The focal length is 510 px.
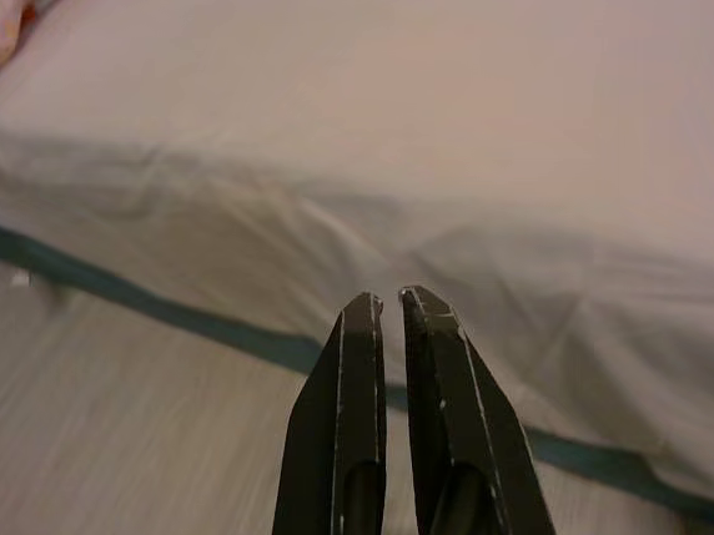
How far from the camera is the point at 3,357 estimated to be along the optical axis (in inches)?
32.08

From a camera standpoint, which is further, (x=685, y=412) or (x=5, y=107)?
(x=5, y=107)

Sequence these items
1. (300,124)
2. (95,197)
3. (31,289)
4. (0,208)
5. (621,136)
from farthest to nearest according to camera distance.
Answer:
1. (31,289)
2. (0,208)
3. (95,197)
4. (300,124)
5. (621,136)

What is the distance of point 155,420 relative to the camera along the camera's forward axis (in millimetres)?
709

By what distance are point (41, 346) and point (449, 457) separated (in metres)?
0.914

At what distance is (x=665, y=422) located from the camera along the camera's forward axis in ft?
1.039

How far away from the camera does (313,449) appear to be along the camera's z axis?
70 mm

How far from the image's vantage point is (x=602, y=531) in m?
0.566

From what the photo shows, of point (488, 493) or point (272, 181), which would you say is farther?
point (272, 181)

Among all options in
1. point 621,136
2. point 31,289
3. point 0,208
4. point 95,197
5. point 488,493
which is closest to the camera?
point 488,493

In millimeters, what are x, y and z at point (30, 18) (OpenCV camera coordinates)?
(-341, -261, 520)

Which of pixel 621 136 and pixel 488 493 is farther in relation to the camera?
pixel 621 136

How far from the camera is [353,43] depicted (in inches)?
14.30

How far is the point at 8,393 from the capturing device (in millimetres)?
784

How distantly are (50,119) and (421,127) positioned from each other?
316 millimetres

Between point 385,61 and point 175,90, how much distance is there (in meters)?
0.165

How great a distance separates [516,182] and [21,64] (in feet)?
1.566

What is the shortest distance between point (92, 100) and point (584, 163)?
0.378m

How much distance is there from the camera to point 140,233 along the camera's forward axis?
44.3 centimetres

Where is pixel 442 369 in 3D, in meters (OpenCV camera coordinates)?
(0.013, 0.015, 0.077)

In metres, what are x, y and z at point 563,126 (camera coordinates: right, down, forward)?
(0.120, -0.082, 0.291)

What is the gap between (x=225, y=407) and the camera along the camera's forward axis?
0.699m
